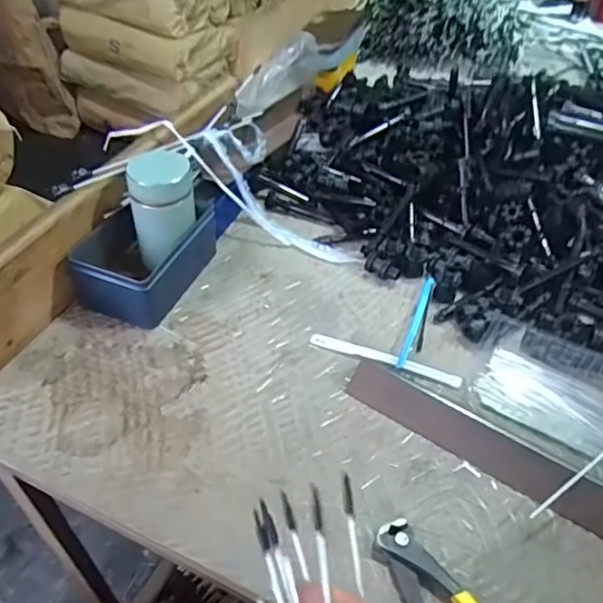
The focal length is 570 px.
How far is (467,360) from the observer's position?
55.2cm

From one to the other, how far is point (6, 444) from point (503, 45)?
1.01 m

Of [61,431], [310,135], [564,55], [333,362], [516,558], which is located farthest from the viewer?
[564,55]

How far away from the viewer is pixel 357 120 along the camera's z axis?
30.13 inches

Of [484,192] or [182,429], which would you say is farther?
[484,192]

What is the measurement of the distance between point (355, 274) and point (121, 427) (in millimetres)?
307

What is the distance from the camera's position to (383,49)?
108.2 centimetres

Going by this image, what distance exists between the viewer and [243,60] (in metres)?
0.77

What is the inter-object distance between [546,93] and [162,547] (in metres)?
0.65

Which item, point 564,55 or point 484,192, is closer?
point 484,192

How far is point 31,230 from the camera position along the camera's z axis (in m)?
0.51

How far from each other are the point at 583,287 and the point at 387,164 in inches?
10.16

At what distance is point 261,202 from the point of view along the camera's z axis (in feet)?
2.37

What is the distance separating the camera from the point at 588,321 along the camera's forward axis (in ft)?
1.92

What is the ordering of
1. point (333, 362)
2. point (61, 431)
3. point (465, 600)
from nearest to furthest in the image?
point (465, 600) → point (61, 431) → point (333, 362)

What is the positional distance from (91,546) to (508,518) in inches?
40.93

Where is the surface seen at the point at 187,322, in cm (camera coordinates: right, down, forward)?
(-11.8, 2.3, 57.4)

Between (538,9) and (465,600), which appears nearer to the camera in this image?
(465,600)

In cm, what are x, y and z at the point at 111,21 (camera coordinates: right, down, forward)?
(-79.9, -115.9, 239.4)

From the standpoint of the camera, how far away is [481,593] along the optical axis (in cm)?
38.9

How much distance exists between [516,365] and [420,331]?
3.64 inches

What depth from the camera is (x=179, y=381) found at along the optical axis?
516 mm

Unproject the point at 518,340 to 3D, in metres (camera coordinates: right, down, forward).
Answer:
(0.210, 0.040, 0.575)
